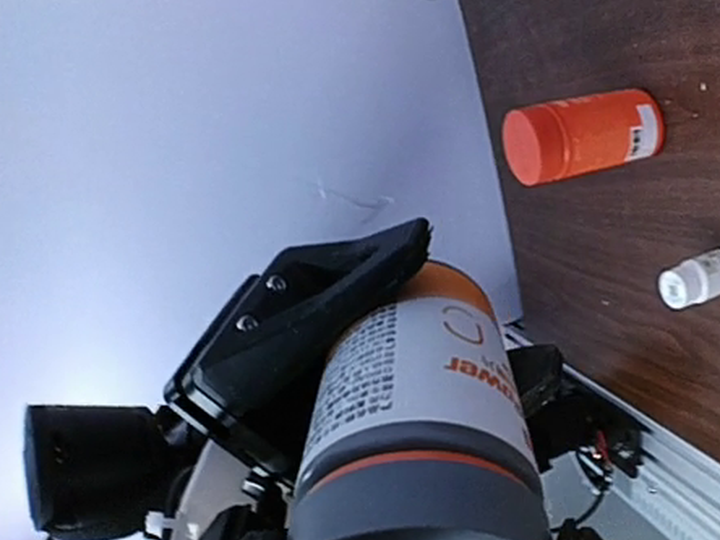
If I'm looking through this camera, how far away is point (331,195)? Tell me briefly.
0.689 m or so.
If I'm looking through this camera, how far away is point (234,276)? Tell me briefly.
0.686 m or so.
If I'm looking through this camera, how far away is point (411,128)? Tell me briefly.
0.687 m or so.
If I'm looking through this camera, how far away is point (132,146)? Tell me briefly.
0.640 m or so.
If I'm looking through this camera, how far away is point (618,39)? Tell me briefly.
0.355 m or so.
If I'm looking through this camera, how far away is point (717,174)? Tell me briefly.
0.298 m or so.
